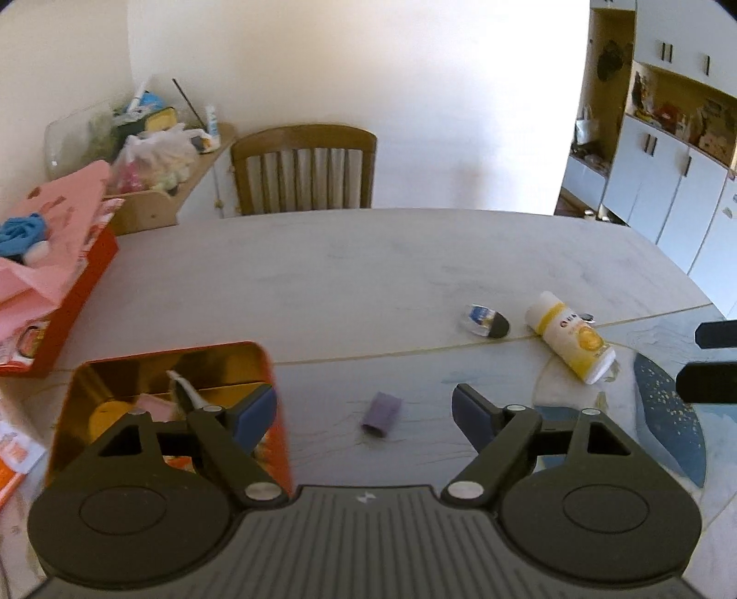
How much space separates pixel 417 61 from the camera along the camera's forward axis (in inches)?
34.93

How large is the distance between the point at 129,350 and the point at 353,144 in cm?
88.0

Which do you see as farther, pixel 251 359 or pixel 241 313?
pixel 241 313

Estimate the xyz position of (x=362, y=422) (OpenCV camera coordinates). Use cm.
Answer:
(-0.3, 9.5, 27.2)

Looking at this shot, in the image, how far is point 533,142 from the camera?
1.12 metres

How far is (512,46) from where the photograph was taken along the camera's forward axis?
33.51 inches

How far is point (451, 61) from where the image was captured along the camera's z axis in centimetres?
89.2

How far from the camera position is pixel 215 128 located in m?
0.82

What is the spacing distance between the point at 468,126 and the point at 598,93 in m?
2.31

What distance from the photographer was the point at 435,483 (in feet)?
0.76

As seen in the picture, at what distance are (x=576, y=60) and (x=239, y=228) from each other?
134.5 cm

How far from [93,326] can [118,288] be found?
0.08 meters

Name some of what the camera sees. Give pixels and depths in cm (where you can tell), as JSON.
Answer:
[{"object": "open red metal tin", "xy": [152, 369], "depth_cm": 24.8}, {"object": "grey tabletop", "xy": [346, 275], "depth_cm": 41.9}, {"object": "white-and-yellow plastic bottle", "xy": [569, 343], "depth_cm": 29.7}, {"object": "small purple block", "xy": [381, 413], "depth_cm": 26.6}, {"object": "small black-capped clear container", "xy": [486, 321]}]

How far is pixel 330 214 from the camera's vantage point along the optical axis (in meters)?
0.54

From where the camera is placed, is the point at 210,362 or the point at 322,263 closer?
the point at 210,362

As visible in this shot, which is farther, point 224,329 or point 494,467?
point 224,329

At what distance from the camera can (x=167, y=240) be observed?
485 mm

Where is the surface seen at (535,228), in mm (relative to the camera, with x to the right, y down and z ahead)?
(297, -138, 541)
